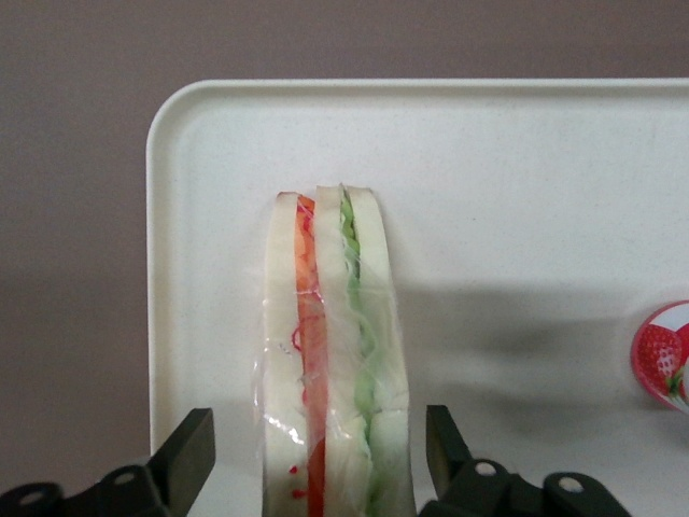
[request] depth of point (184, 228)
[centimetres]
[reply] 21.2
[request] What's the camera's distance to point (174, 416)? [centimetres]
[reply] 22.1
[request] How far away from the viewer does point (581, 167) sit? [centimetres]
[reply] 18.6
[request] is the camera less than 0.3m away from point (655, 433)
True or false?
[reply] true
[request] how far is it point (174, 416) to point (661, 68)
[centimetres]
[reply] 28.5
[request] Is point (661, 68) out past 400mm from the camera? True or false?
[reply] false
